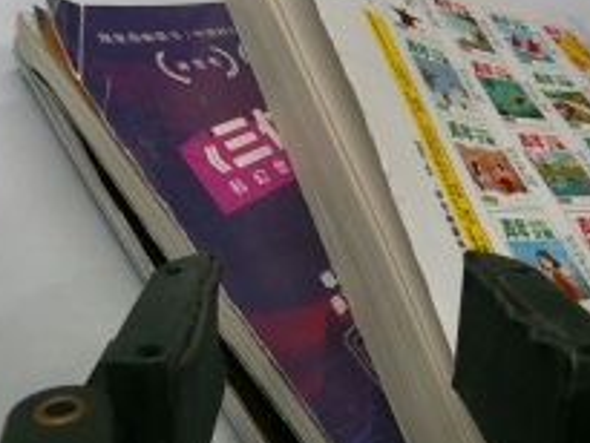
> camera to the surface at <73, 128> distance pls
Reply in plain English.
About 7.1 in from the camera.
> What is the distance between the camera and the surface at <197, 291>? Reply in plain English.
The surface at <197, 291> sits about 3.5 in away.
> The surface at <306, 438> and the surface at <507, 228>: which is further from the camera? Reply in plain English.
The more distant is the surface at <507, 228>.
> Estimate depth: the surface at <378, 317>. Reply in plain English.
Around 6.1 in.
